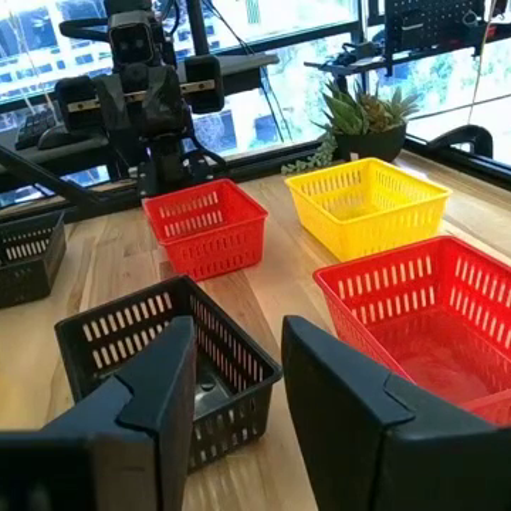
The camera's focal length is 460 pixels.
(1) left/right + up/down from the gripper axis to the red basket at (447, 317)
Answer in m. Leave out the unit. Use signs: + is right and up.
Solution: [0.179, -0.108]
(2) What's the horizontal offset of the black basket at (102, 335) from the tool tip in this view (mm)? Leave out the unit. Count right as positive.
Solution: -82
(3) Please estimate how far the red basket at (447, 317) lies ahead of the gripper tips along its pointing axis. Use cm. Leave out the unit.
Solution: 21.2
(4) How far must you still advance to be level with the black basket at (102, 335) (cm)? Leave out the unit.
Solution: 21.1
